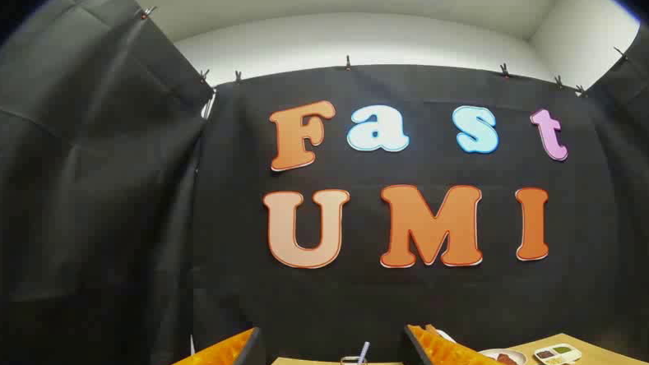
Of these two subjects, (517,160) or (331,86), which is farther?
(331,86)

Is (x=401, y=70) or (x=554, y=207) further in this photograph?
(x=401, y=70)

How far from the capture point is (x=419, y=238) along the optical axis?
820 mm

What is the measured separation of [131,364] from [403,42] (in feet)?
6.990

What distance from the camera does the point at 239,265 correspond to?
2.885 feet

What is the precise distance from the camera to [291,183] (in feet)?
3.193

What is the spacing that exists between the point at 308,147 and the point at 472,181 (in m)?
0.631

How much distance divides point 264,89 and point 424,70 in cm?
75.9

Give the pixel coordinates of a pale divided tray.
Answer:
(557, 356)

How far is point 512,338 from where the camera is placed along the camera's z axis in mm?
635

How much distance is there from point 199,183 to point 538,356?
147.8 cm

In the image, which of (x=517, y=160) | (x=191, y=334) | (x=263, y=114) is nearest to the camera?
(x=191, y=334)

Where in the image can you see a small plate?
(504,358)

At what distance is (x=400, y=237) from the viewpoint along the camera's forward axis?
831 mm

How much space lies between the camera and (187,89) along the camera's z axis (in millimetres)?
1067

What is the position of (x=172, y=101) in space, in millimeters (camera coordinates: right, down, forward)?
(-622, -409, 947)

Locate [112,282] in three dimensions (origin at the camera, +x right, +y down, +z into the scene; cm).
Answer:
(-60.9, 29.0, 53.5)

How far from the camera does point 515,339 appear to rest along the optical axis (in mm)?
630

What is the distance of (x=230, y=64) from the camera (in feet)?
4.940
